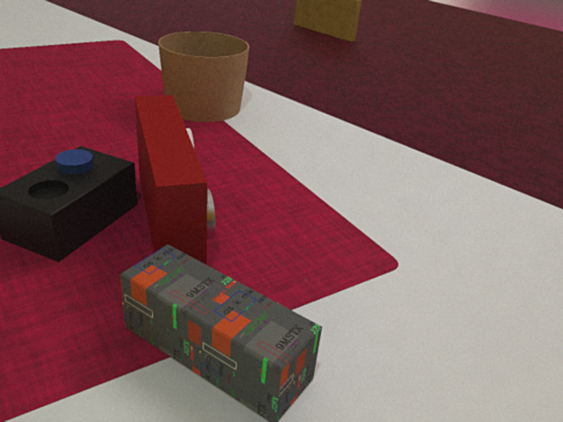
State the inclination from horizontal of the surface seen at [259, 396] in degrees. 90
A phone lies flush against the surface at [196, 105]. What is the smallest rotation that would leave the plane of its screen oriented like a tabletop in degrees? 84
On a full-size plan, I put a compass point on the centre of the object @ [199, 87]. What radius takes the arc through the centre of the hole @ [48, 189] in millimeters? 237
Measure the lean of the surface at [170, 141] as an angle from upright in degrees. 90
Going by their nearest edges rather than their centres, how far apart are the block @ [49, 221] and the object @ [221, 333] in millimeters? 69
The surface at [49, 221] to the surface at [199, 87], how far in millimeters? 221
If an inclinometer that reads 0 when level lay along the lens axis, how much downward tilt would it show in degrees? 32
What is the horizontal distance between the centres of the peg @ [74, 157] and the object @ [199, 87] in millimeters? 205
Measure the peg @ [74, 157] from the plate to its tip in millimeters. 6
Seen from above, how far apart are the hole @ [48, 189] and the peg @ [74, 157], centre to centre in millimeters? 32
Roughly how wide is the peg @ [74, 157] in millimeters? 22
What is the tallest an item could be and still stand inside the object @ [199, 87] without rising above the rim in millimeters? 60
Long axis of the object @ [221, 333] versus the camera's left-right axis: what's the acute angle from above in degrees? 34
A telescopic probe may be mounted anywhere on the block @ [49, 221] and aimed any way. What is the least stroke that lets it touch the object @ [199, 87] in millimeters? 140
